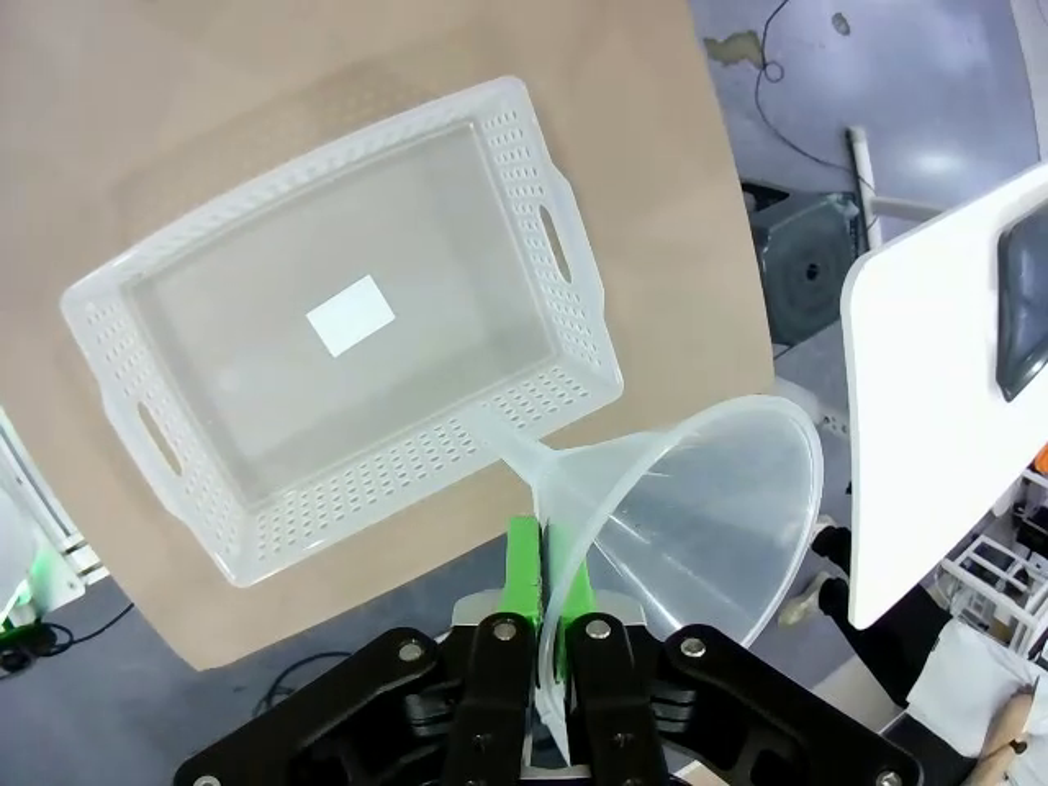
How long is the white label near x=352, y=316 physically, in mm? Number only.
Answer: 51
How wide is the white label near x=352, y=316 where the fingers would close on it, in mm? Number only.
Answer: 35
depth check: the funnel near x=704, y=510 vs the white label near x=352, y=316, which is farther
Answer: white label
